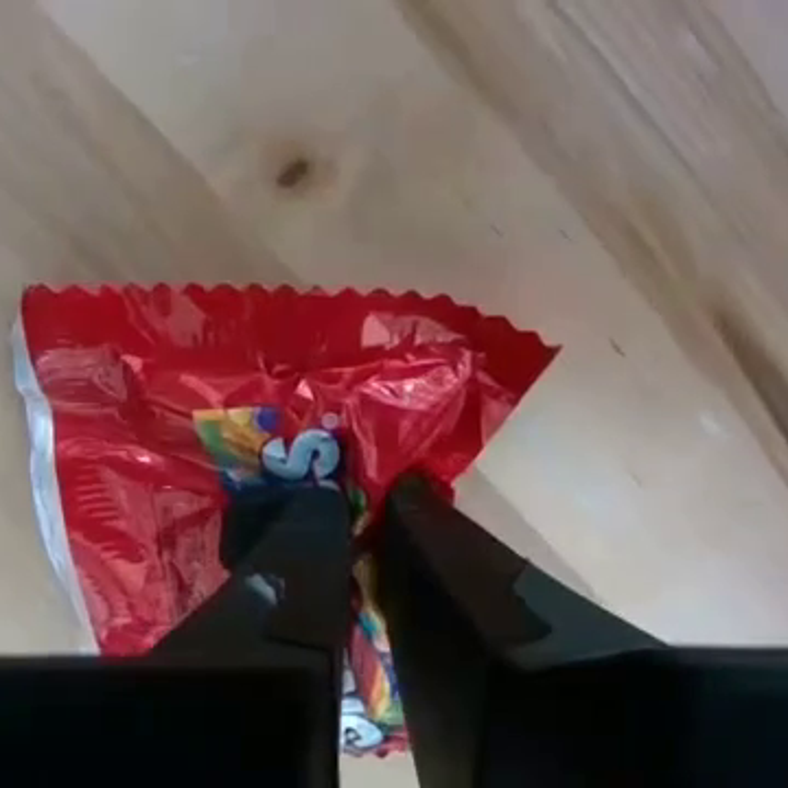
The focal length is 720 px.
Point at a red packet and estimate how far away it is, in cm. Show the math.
Position in the image: (187, 381)
Opposite edges: (31, 471), (468, 464)
Apparent size = √((468 − 31)² + (471 − 464)²) = 437 px
Actual size ≈ 6.3 cm
Distance = focal length × actual size ÷ apparent size = 720 × 6.3 ÷ 437 = 10.4 cm
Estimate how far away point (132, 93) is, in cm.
8.8
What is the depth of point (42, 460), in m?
0.102
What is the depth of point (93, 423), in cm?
9.9
